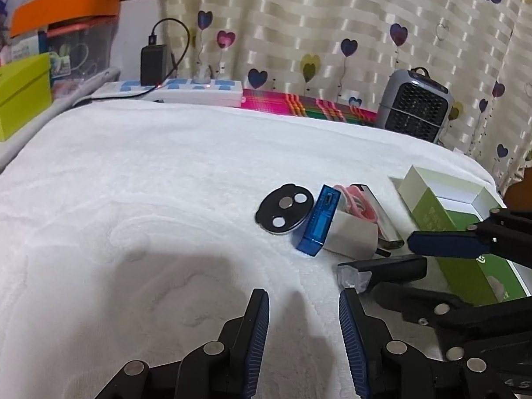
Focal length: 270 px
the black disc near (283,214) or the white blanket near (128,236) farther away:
the black disc
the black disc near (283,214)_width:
4.6 cm
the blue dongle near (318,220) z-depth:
19.3 cm
